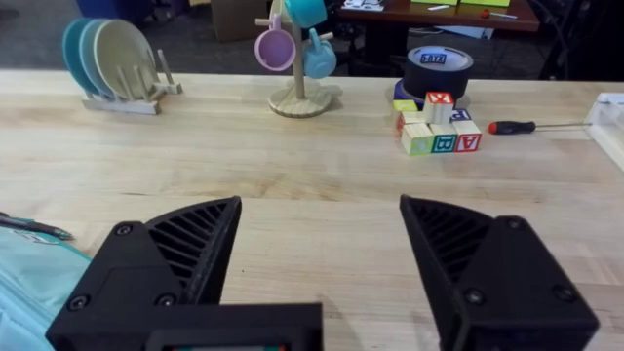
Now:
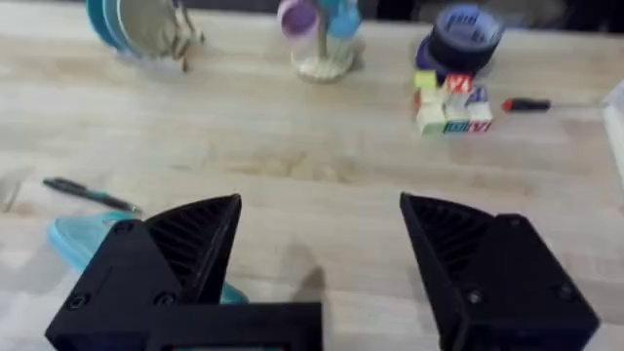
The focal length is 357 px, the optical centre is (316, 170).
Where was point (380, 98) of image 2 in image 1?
[361, 129]
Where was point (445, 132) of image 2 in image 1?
[433, 150]
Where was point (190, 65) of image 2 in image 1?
[164, 109]
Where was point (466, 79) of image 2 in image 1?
[446, 95]
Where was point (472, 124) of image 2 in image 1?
[460, 139]
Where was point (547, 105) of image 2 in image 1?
[532, 127]
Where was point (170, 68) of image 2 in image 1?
[141, 111]
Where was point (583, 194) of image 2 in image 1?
[599, 200]
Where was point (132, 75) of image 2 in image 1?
[99, 119]
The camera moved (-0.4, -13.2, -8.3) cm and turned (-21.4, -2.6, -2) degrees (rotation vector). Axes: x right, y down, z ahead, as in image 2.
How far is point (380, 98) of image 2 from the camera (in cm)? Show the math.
Same point in image 1: (361, 129)
Lens distortion: small
Corrected for the turn = (361, 129) rotated by (21.4, 2.6, 2) degrees = (389, -18)
Disparity in y = -18 - 98 = -116 px
Pixels from centre = -18 - 170 = -188 px
Depth = (focal length * move down - pixels from centre * move ahead) / disparity = (357 * (-13.2) - (-188) * (-8.3)) / (-116) = (-4712.4 - 1560.4) / (-116) = -6272.8 / (-116) = 54.1 cm
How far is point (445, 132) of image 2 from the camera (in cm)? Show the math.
Same point in image 1: (433, 150)
Lens distortion: small
Corrected for the turn = (433, 150) rotated by (21.4, 2.6, 2) degrees = (467, 10)
Disparity in y = 10 - 132 = -122 px
Pixels from centre = 10 - 170 = -160 px
Depth = (focal length * move down - pixels from centre * move ahead) / disparity = (357 * (-13.2) - (-160) * (-8.3)) / (-122) = (-4712.4 - 1328) / (-122) = -6040.4 / (-122) = 49.5 cm
